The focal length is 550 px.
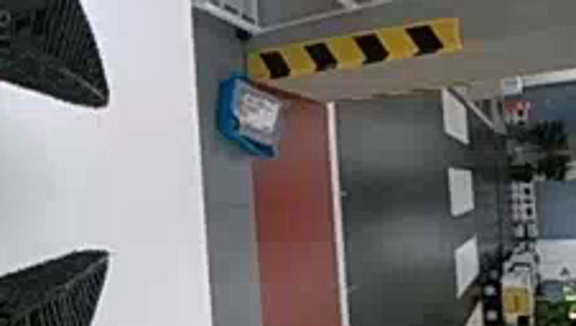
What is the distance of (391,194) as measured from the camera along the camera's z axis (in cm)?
399.9

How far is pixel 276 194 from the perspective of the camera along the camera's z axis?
2348 millimetres

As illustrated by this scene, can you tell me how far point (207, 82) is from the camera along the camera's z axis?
6.234ft

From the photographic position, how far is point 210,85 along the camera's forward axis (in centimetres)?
190.9

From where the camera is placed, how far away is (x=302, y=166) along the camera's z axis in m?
2.61

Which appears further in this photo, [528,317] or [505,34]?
[528,317]

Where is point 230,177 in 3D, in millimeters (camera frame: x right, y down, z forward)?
(-208, 52, 2022)

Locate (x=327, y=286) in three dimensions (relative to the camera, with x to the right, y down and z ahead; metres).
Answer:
(0.199, 0.621, 2.750)

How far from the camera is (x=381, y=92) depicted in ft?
8.38

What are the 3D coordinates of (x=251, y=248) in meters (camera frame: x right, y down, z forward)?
(-0.140, 0.328, 2.114)

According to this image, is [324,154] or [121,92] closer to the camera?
[121,92]

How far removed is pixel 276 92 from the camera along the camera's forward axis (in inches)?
96.81

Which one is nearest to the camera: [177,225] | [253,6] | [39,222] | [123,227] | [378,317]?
[39,222]

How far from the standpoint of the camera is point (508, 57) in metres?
2.05

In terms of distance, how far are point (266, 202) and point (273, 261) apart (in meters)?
0.25

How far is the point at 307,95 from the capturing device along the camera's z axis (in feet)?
8.37

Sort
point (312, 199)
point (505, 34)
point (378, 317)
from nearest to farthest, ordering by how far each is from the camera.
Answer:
point (505, 34)
point (312, 199)
point (378, 317)

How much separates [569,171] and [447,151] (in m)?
8.24

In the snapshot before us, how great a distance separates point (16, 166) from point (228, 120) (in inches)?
64.97

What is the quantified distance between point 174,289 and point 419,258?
4.43 meters

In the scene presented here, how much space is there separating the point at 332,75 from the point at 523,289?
689.7 cm

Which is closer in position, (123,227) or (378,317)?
(123,227)

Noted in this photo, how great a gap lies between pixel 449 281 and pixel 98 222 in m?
5.83
